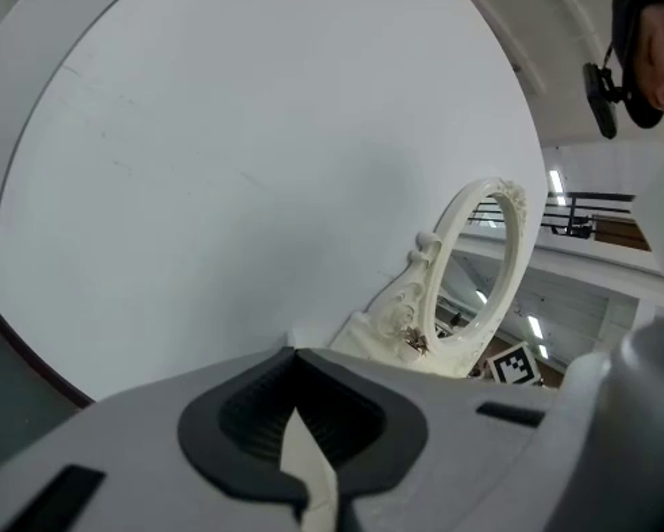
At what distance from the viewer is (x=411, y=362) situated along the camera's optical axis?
0.545 metres

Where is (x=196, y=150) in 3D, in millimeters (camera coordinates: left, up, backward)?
(283, 247, -334)

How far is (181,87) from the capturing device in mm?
276

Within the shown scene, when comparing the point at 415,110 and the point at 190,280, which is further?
the point at 415,110

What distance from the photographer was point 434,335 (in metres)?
0.645

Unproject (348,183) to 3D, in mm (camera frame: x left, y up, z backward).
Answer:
(-43, 198, -472)

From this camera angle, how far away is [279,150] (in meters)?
0.397

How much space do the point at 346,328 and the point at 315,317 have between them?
3.64 inches

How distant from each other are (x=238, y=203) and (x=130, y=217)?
260 millimetres

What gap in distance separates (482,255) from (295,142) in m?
3.949

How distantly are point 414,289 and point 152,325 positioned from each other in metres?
0.707

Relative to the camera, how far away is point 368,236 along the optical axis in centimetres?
52.6

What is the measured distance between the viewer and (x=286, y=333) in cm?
51.1

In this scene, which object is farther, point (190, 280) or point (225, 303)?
point (225, 303)

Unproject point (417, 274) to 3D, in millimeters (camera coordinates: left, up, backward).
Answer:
(-240, -24, -569)

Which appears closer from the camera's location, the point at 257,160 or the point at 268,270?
the point at 257,160

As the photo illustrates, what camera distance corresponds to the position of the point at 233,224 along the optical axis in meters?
0.402

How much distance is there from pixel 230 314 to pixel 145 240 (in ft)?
0.881

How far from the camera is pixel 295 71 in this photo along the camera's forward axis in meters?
0.356

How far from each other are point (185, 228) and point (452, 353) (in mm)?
959

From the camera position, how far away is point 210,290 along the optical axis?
16.40 inches
